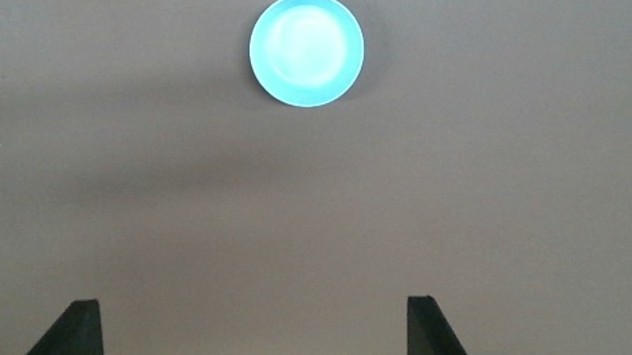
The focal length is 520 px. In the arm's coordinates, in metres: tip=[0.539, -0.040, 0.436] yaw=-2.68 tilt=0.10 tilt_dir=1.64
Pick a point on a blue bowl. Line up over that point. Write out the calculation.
Blue bowl: pixel (307, 38)
Where the gripper would land: (289, 93)
Gap right in the picture ≈ 0.020 m
Gap up in the picture ≈ 0.059 m
Picture right, in the arm's axes = (cos(yaw), sin(yaw)) = (cos(-2.68), sin(-2.68)) = (-0.895, -0.445)
Picture up, in the arm's axes = (-sin(yaw), cos(yaw)) = (0.445, -0.895)
Move = gap right * picture right + gap up * picture up = 0.020 * (-0.895, -0.445) + 0.059 * (0.445, -0.895) = (0.008, -0.062) m
Goal = tip + move = (0.539, -0.040) + (0.008, -0.062) = (0.547, -0.102) m
Length of the move = sqrt(0.008^2 + (-0.062)^2) = 0.063 m
Lined up before the move (within 0.02 m)? 0.063 >= 0.02, so no
